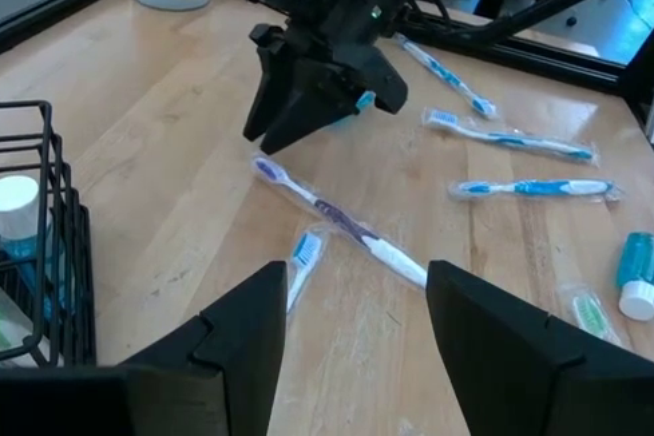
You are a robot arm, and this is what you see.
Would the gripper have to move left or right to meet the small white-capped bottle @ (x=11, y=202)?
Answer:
left
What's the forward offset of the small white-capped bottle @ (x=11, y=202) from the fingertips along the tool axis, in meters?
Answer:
0.079
